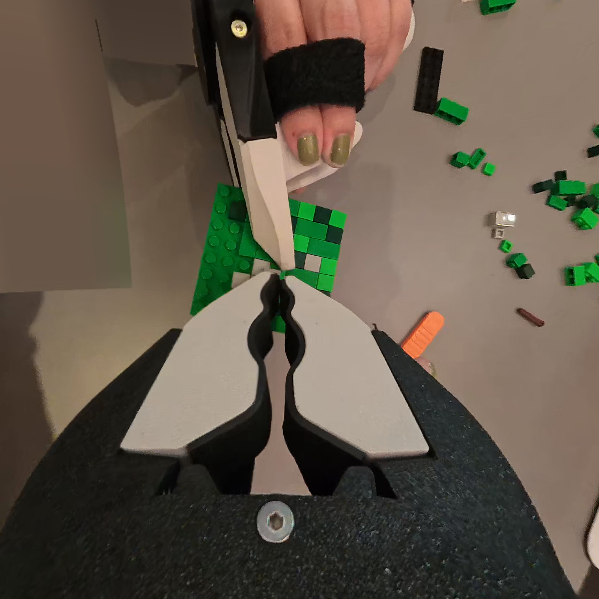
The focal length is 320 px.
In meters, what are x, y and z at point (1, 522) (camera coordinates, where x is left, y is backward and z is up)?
(0.212, -0.211, -0.158)

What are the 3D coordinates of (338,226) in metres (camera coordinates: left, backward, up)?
(-0.019, -0.159, 0.036)

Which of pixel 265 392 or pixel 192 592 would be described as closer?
pixel 192 592

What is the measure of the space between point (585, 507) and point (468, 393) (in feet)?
0.523

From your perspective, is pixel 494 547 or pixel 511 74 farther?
pixel 511 74

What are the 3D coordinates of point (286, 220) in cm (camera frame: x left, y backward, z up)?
(0.6, -13.6, 3.4)

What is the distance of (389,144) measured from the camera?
0.841ft

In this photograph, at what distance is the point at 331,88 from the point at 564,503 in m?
0.385

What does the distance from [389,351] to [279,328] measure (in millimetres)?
68

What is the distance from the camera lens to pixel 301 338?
0.304ft

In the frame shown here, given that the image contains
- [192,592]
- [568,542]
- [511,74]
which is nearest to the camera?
[192,592]

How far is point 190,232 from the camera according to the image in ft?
0.755

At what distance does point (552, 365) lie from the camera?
29.1cm

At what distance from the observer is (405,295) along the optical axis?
10.38 inches

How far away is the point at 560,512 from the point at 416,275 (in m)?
0.251

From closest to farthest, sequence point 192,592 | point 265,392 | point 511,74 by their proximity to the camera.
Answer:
point 192,592 < point 265,392 < point 511,74

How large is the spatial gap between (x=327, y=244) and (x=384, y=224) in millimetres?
118

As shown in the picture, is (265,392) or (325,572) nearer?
(325,572)

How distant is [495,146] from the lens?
273 mm

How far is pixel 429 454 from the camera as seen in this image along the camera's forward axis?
0.065 metres

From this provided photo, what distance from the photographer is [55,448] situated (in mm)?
60

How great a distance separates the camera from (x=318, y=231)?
0.514ft
